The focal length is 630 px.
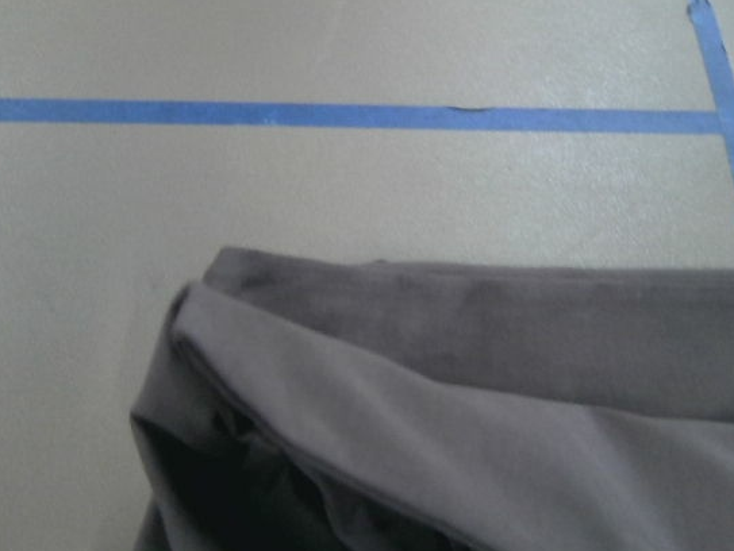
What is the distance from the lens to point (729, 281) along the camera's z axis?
0.199m

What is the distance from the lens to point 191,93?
0.234 m

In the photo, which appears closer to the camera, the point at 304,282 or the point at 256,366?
the point at 256,366

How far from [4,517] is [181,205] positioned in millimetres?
106

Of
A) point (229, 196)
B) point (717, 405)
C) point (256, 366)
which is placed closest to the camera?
point (256, 366)

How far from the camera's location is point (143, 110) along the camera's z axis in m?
0.230

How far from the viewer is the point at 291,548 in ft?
0.539

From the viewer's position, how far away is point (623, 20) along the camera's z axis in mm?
246

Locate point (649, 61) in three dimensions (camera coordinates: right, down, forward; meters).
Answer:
(0.107, -0.081, 0.238)

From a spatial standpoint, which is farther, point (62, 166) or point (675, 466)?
point (62, 166)

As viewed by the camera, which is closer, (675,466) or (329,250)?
(675,466)

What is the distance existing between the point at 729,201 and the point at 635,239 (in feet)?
0.122

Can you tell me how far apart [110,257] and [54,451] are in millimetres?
62

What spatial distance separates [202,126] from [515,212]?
115mm

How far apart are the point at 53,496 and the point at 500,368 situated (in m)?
0.132

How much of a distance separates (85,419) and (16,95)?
0.418 feet

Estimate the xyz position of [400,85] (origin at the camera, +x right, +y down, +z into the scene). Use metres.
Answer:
(0.013, -0.070, 0.235)

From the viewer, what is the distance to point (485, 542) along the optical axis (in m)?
0.144

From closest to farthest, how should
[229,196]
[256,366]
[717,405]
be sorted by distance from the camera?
1. [256,366]
2. [717,405]
3. [229,196]

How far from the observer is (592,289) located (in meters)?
0.197

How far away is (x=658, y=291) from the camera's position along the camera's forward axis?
19.8 centimetres

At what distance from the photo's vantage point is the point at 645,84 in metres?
0.234

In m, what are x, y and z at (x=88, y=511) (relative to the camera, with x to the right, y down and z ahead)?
(-0.077, 0.065, 0.174)
